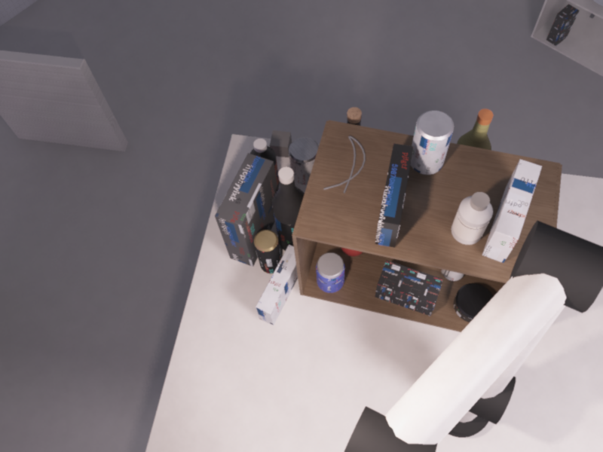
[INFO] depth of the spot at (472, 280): 1.40m
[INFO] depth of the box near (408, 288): 1.31m
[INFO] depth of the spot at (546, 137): 2.69m
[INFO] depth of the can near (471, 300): 1.34m
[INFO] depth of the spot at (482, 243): 1.10m
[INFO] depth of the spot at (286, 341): 1.36m
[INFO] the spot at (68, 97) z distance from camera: 2.44m
